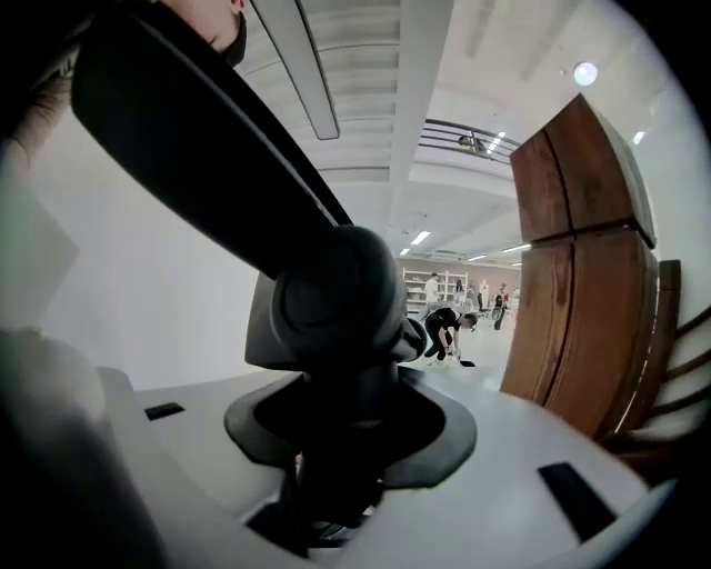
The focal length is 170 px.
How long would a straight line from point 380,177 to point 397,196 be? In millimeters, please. Approximately 515 millimeters.
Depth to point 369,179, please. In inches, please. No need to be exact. Approximately 80 inches.
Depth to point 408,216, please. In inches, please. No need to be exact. Approximately 133 inches.
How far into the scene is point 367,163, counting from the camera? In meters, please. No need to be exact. Approximately 1.92 meters.
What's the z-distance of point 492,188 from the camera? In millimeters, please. Approximately 1705 millimeters.
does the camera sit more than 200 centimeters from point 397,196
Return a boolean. True
